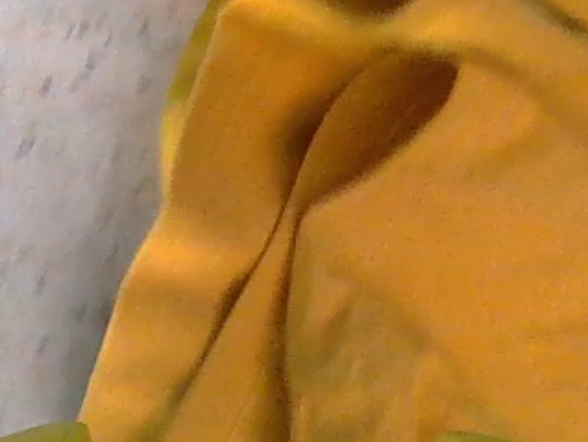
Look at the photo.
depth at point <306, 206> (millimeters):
149
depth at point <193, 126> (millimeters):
130
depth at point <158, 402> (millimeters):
146
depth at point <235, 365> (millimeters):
149
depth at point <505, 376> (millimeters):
176
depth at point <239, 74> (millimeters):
134
